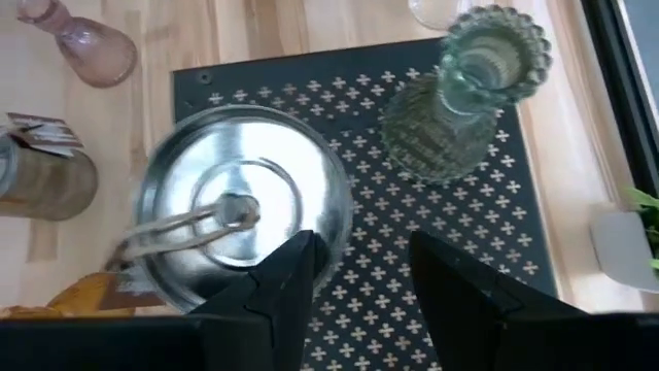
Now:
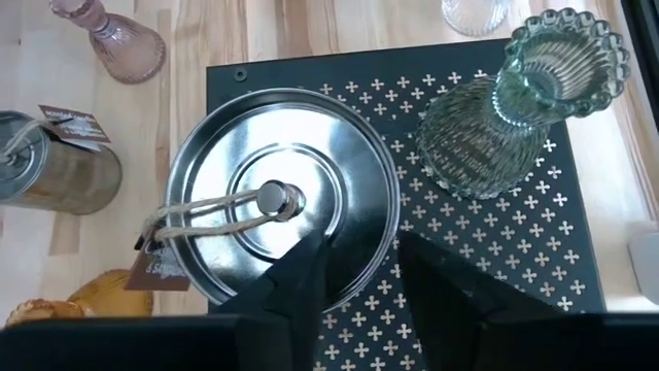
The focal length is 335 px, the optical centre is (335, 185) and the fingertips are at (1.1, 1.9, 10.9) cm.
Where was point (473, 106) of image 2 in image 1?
[425, 99]
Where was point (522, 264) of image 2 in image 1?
[479, 249]
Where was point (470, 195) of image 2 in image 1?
[429, 185]
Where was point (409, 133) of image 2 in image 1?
[370, 128]
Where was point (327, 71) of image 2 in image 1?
[292, 71]
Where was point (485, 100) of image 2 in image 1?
[434, 93]
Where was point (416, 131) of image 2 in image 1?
[377, 126]
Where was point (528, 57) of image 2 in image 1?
[465, 50]
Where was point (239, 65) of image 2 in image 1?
[205, 68]
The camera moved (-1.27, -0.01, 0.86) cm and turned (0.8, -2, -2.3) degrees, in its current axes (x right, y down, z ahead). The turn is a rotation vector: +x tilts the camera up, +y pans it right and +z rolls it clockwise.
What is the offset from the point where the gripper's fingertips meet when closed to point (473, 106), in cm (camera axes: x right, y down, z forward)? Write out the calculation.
In image 1: (425, 99)
Lens distortion: small
With the camera's turn undone = (425, 99) rotated by (-0.8, 2, 2.3) degrees = (441, 107)
Shift in x = 441 - 473 = -32 px
Pixels from centre = 441 - 335 = 106 px
Depth = (focal length × move right - pixels from centre × move ahead) / shift = (335 × (-1.27) - 106 × 0.86) / (-32) = (-425.45 - 91.16) / (-32) = -516.61 / (-32) = 16.1 cm
Right of the camera = (x - centre x) × depth / focal length = (473 - 335) × 16.1 / 335 = 6.6 cm
Down from the camera = (y - centre y) × depth / focal length = (106 - 185) × 16.1 / 335 = -3.8 cm
Offset = (right, down, depth) - fingertips = (6.6, -3.8, 16.1) - (1.1, 1.9, 10.9) = (5.5, -5.7, 5.2) cm
If I closed now, would that point be between the fingertips? no
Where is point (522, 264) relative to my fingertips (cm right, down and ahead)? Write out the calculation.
In image 1: (479, 249)
Lens distortion: small
With the camera's turn undone = (479, 249) rotated by (-0.8, 2, 2.3) degrees = (491, 261)
Shift in x = 491 - 522 = -31 px
Pixels from centre = 491 - 335 = 156 px
Depth = (focal length × move right - pixels from centre × move ahead) / shift = (335 × (-1.27) - 156 × 0.86) / (-31) = (-425.45 - 134.16) / (-31) = -559.61 / (-31) = 18.1 cm
Right of the camera = (x - centre x) × depth / focal length = (522 - 335) × 18.1 / 335 = 10.1 cm
Down from the camera = (y - centre y) × depth / focal length = (264 - 185) × 18.1 / 335 = 4.3 cm
Offset = (right, down, depth) - fingertips = (10.1, 4.3, 18.1) - (1.1, 1.9, 10.9) = (9.0, 2.4, 7.2) cm
If I closed now, would that point be between the fingertips? no
